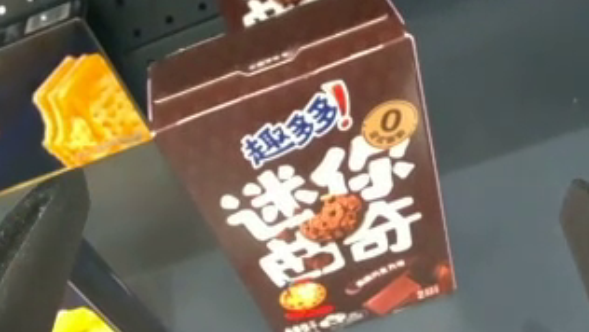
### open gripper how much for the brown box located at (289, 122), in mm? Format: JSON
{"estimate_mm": 87}

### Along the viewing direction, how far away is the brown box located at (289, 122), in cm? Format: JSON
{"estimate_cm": 20.5}

